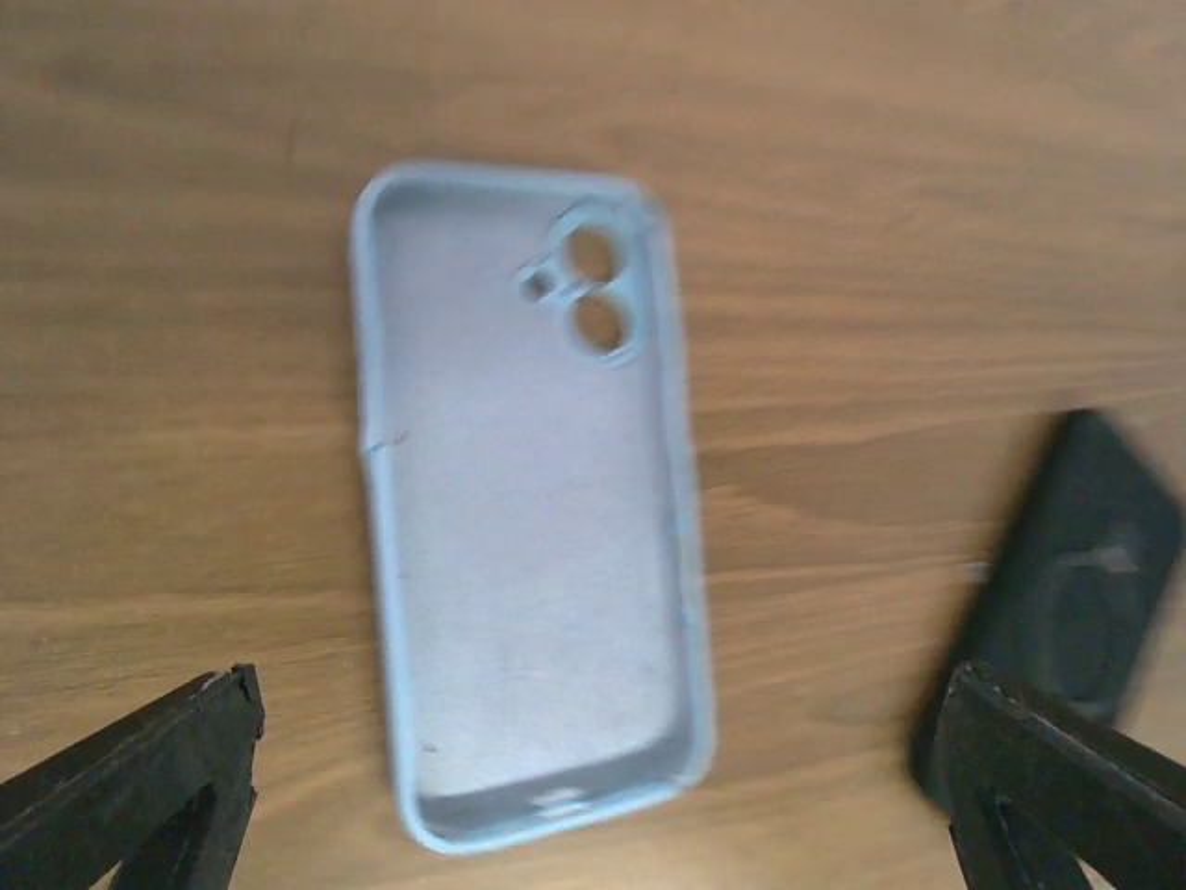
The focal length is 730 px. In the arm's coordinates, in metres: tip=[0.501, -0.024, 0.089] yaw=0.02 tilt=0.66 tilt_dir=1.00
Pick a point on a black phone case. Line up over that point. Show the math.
Black phone case: at (1060, 616)
Going straight down, the gripper lands at: (462, 633)
Gap right in the picture ≈ 0.195 m
Gap up in the picture ≈ -0.009 m, ignoring height (the point only appears above the landing spot because of the viewpoint)
Picture right, in the arm's axes = (cos(yaw), sin(yaw)) = (cos(0.02), sin(0.02)) = (1.000, 0.020)
Picture up, in the arm's axes = (-sin(yaw), cos(yaw)) = (-0.020, 1.000)
Move = gap right · picture right + gap up · picture up = 0.195 · (1.000, 0.020) + (-0.009) · (-0.020, 1.000) = (0.195, -0.005) m
Goal = tip + move = (0.501, -0.024) + (0.195, -0.005) = (0.696, -0.029) m
Length of the move = √(0.195² + (-0.005)²) = 0.195 m
Already lined up (within 0.02 m)? 0.195 ≥ 0.02, so no
